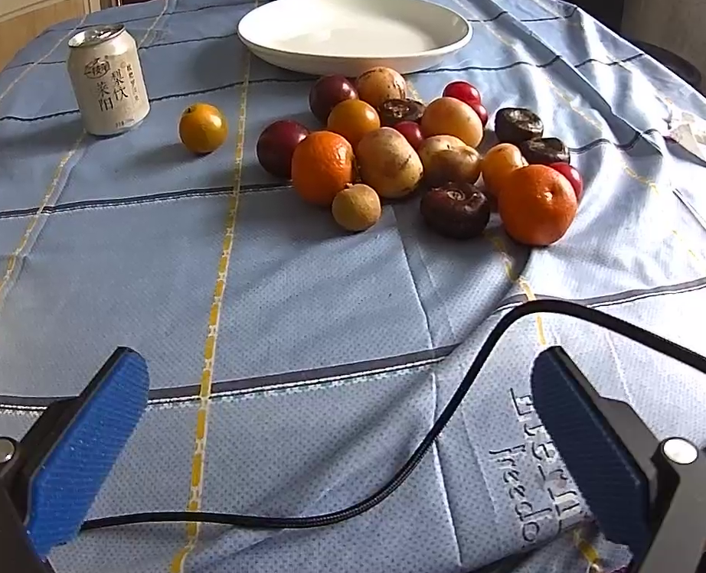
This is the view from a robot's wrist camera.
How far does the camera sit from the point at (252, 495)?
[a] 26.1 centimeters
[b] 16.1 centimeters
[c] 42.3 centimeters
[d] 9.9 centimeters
[b]
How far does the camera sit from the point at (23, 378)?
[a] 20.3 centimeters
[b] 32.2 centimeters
[a]
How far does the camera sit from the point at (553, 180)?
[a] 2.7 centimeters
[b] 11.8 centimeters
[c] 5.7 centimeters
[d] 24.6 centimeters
[d]
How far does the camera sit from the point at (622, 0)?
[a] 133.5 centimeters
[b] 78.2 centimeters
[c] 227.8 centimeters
[a]
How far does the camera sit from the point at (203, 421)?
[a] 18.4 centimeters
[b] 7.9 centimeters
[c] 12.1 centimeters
[a]
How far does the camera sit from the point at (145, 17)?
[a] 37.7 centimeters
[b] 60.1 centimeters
[b]
